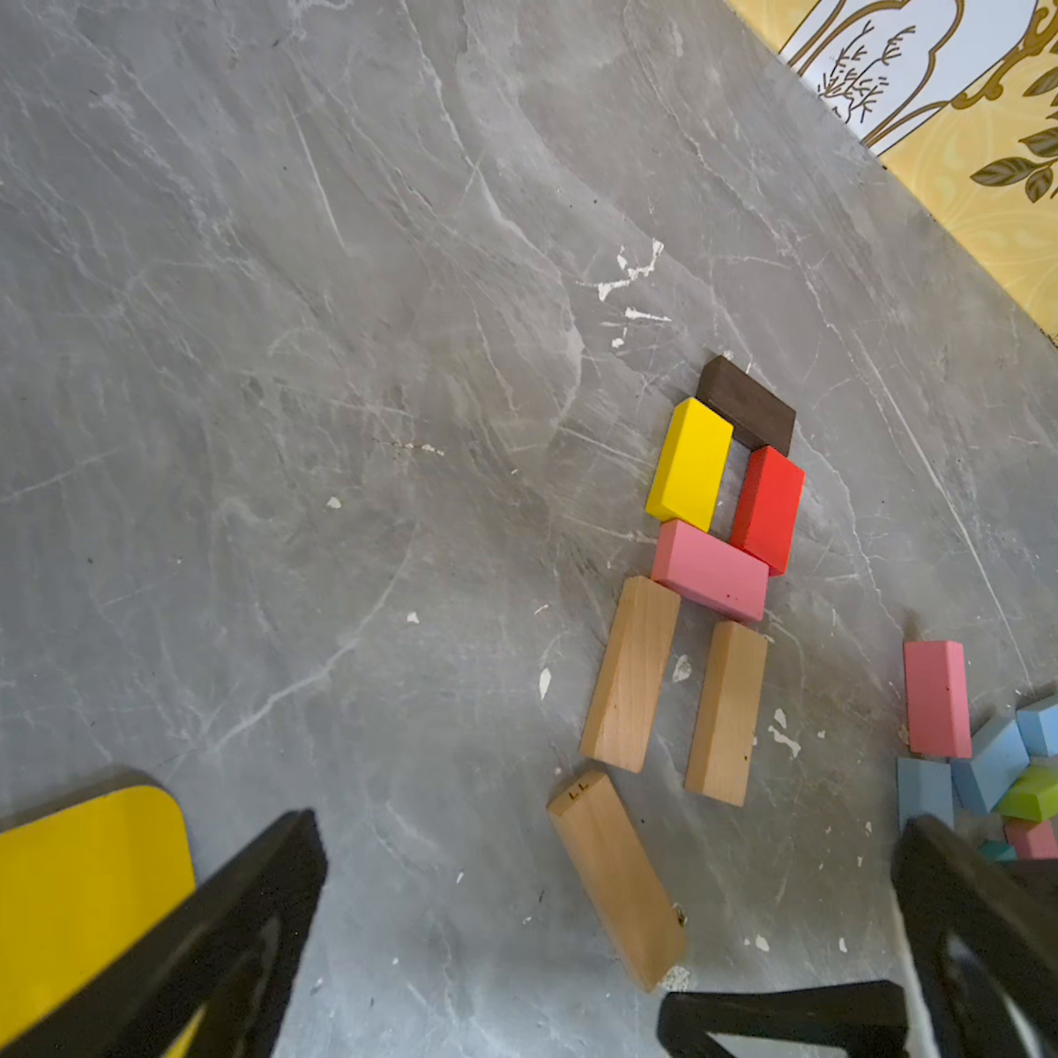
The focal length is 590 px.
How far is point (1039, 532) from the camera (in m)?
0.482
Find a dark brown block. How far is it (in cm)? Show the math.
Position in the image: (744, 403)
Edge pixels: (700, 375), (790, 443)
Size in the image = sqrt((790 - 700)**2 + (443 - 375)**2) = 113 px
Actual size ~ 6.4 cm
Distance from the camera = focal length * actual size / size in the image = 590 * 6.4 / 113 = 33.4 cm
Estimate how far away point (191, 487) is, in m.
0.201
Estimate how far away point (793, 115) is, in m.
0.431
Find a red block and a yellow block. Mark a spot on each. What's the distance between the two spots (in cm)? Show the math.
Red block: pixel (768, 507), depth ~ 31.5 cm
Yellow block: pixel (690, 462), depth ~ 29.4 cm
Difference across the image ~ 4.9 cm
Depth difference = 31.5 - 29.4 = 2.1 cm
Distance = sqrt(difference across the image**2 + depth difference**2) = sqrt(4.9**2 + 2.1**2) = 5.3 cm
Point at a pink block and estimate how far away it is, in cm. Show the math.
Position in the image: (710, 569)
Edge pixels: (696, 603), (726, 543)
Size in the image = sqrt((726 - 696)**2 + (603 - 543)**2) = 67 px
Actual size ~ 3.3 cm
Distance from the camera = focal length * actual size / size in the image = 590 * 3.3 / 67 = 29.1 cm
